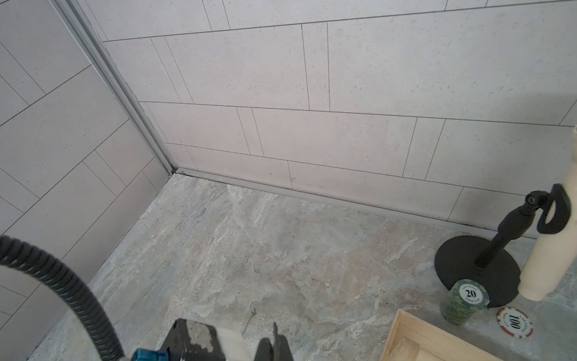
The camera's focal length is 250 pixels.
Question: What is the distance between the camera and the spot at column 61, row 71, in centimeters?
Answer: 51.5 cm

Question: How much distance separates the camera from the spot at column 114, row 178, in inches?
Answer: 25.0 in

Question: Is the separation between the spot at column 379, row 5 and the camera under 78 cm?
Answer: yes

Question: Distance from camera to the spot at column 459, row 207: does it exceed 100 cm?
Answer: no

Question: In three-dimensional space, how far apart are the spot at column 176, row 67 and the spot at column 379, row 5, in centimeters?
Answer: 38.8 cm

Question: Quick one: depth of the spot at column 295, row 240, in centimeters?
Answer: 53.0 cm

